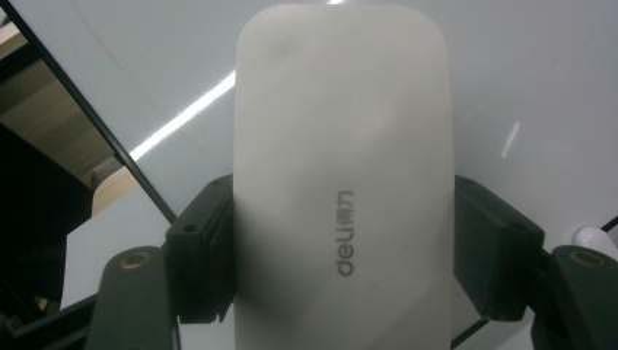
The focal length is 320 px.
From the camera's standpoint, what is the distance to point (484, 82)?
0.403ft

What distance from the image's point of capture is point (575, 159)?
0.130 meters

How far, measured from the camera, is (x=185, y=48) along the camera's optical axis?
0.362ft

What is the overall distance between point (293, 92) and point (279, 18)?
0.83 inches

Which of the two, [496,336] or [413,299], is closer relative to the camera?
[413,299]

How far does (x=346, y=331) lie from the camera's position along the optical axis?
0.083 metres

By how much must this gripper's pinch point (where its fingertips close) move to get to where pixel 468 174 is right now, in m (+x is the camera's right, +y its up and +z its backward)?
(0.054, 0.008, -0.011)

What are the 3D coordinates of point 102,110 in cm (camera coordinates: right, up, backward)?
(-7.1, 2.2, -10.8)

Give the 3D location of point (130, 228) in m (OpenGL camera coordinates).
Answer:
(-0.167, -0.049, -0.293)

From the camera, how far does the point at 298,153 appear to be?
85mm

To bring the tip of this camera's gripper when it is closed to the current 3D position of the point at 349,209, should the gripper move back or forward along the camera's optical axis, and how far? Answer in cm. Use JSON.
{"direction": "back", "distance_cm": 3.0}

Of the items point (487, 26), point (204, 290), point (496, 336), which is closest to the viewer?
point (204, 290)

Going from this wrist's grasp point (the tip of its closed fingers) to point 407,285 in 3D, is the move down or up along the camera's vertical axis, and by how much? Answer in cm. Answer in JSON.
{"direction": "down", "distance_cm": 2.2}

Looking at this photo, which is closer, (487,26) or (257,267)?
(257,267)

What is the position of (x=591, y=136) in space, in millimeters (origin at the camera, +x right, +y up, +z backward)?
(117, 16, -130)

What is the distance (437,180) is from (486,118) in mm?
57

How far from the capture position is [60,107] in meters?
1.123

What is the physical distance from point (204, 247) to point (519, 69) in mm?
133

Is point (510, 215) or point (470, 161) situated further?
point (470, 161)

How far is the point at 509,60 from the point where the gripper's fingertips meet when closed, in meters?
0.087

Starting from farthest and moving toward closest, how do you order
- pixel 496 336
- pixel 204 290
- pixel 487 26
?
pixel 496 336, pixel 487 26, pixel 204 290

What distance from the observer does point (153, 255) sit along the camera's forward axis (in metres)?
0.067

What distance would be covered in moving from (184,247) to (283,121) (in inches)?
1.58

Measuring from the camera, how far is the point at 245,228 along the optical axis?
85 millimetres

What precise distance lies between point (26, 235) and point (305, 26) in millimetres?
1443

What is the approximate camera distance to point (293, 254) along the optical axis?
3.31 inches

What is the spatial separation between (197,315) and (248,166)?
0.038 metres
